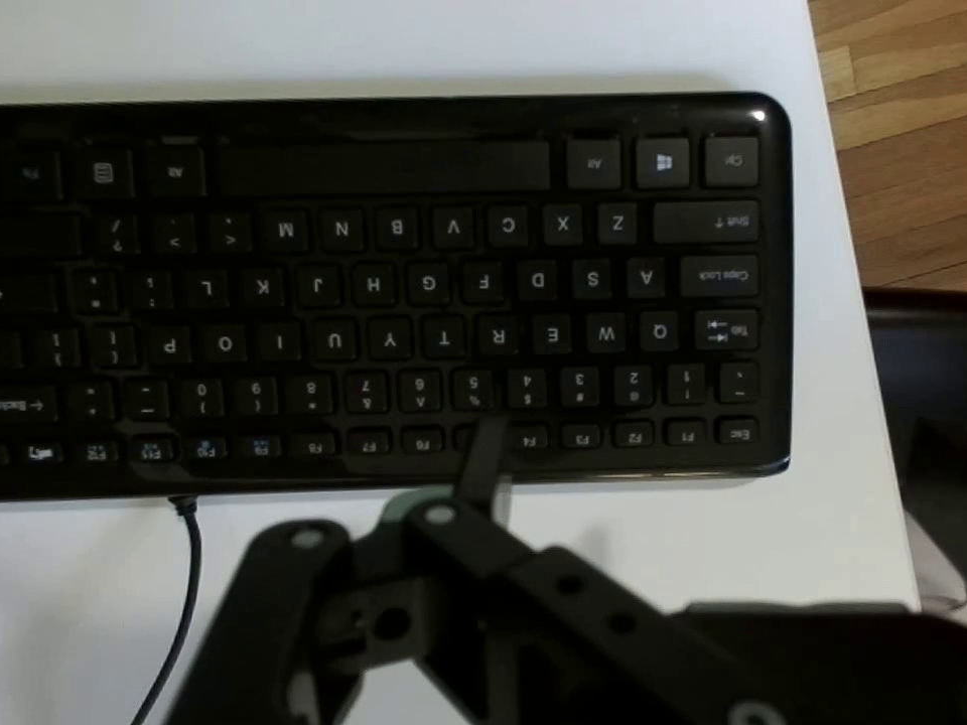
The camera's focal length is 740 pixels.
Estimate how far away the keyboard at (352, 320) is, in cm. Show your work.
Physical size ≈ 13.6 cm
Edges: (348, 101), (356, 488)
Size in pixels = √((356 - 348)² + (488 - 101)²) = 387 px
Depth = focal length · physical size / size in pixels = 740 · 13.6 / 387 = 26.0 cm
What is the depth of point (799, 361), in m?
0.286
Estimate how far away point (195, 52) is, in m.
0.258
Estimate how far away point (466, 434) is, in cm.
26.4
